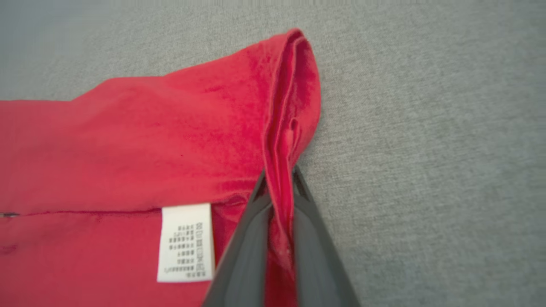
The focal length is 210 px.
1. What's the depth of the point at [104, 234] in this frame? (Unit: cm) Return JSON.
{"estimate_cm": 10.9}
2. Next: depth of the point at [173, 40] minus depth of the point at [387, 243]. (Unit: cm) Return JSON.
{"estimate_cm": 7.9}
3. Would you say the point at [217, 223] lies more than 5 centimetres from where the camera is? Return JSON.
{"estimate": true}
